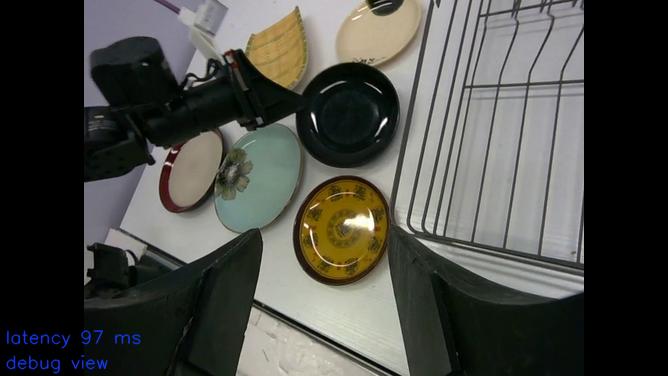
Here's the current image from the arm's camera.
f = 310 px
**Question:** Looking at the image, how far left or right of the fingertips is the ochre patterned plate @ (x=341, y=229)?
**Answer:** 1.5 cm to the right.

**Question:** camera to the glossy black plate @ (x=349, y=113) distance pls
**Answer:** About 44.6 cm.

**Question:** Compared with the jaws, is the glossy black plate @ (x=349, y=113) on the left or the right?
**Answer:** Right.

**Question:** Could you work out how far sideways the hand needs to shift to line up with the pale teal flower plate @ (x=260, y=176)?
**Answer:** 12.7 cm to the left.

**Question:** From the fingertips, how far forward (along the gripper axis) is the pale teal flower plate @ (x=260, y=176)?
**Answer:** About 28.9 cm.

